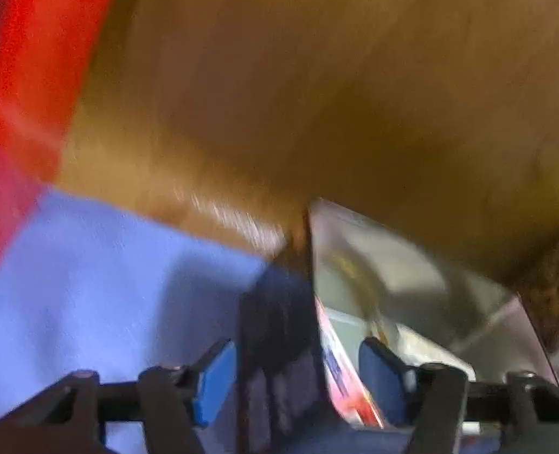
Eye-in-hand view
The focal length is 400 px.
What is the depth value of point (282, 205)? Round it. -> It's about 30 centimeters away.
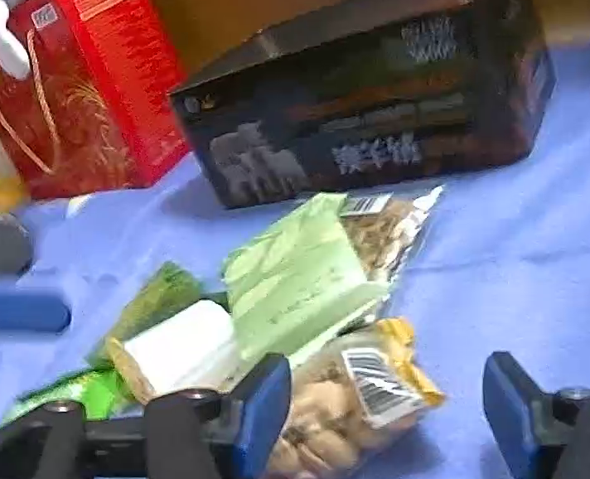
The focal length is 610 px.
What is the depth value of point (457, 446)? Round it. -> It's about 16 centimeters away.
